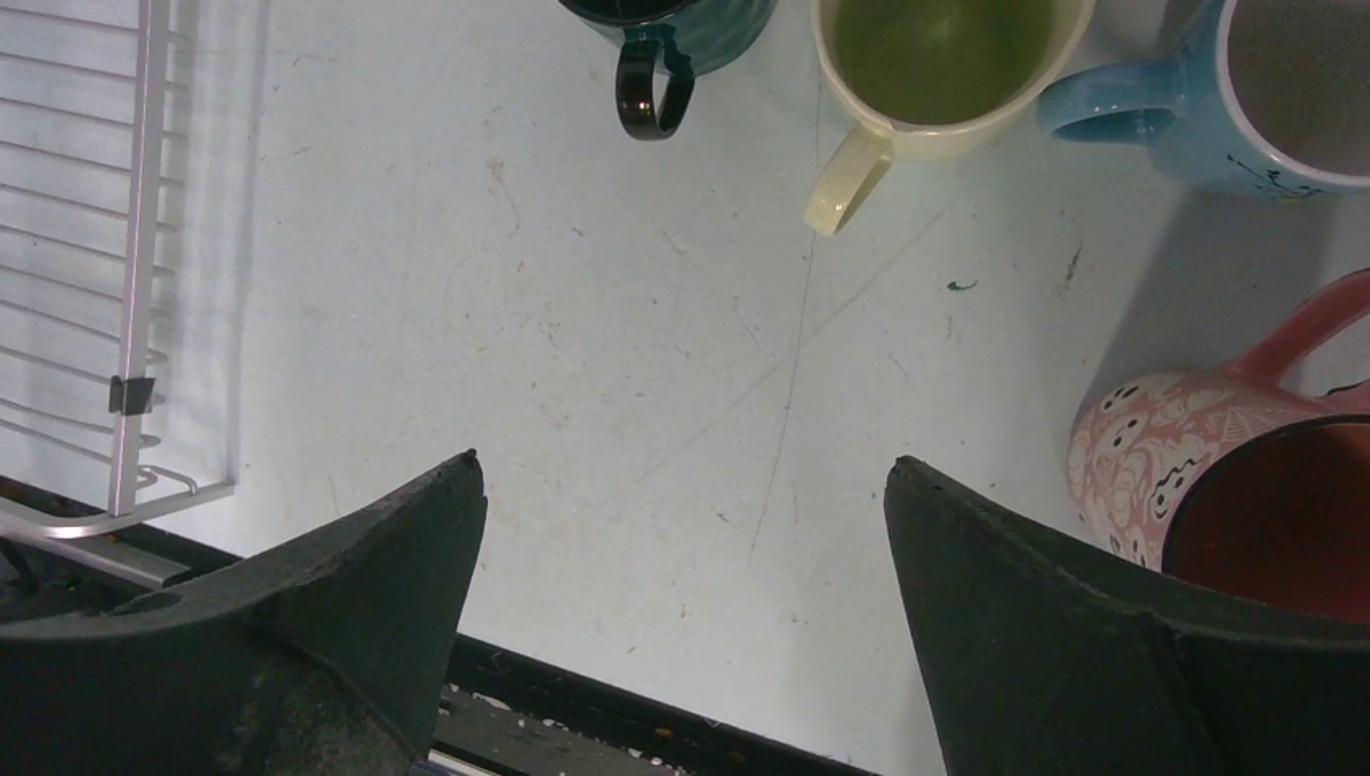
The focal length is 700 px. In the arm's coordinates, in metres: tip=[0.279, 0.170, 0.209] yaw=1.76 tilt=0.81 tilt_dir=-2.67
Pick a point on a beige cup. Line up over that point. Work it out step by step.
Beige cup: at (887, 138)
Where the gripper would land: (797, 373)
Error right in the image ≈ 0.039 m
Error up in the image ≈ 0.092 m
Image right, in the arm's axes = (cos(yaw), sin(yaw)) = (cos(1.76), sin(1.76)) = (-0.188, 0.982)
Image up, in the arm's axes = (-sin(yaw), cos(yaw)) = (-0.982, -0.188)
Move = error right · image right + error up · image up = 0.039 · (-0.188, 0.982) + 0.092 · (-0.982, -0.188) = (-0.098, 0.021) m
Goal = tip + move = (0.279, 0.170) + (-0.098, 0.021) = (0.181, 0.191) m
Distance to move = √((-0.098)² + 0.021²) = 0.100 m
Lined up already (within 0.02 m)? 0.100 ≥ 0.02, so no
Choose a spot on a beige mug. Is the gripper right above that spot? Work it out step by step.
Beige mug: at (1000, 44)
Where the gripper would land: (797, 373)
Error right in the image ≈ 0.083 m
Error up in the image ≈ 0.143 m
Image right, in the arm's axes = (cos(yaw), sin(yaw)) = (cos(1.76), sin(1.76)) = (-0.188, 0.982)
Image up, in the arm's axes = (-sin(yaw), cos(yaw)) = (-0.982, -0.188)
Move = error right · image right + error up · image up = 0.083 · (-0.188, 0.982) + 0.143 · (-0.982, -0.188) = (-0.156, 0.055) m
Goal = tip + move = (0.279, 0.170) + (-0.156, 0.055) = (0.123, 0.225) m
Distance to move = √((-0.156)² + 0.055²) = 0.165 m
Lined up (within 0.02 m)? 0.165 ≥ 0.02, so no
